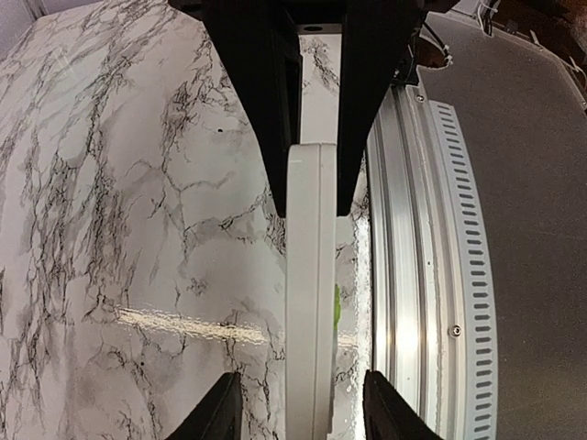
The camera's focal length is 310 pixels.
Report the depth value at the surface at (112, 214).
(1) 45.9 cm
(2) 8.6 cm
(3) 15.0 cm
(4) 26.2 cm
4

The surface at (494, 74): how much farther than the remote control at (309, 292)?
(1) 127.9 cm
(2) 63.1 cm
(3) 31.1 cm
3

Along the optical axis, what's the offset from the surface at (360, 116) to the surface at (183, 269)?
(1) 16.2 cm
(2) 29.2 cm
1

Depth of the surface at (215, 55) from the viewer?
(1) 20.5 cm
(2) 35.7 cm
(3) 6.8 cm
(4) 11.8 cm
2

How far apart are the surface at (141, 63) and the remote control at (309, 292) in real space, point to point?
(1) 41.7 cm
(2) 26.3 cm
1

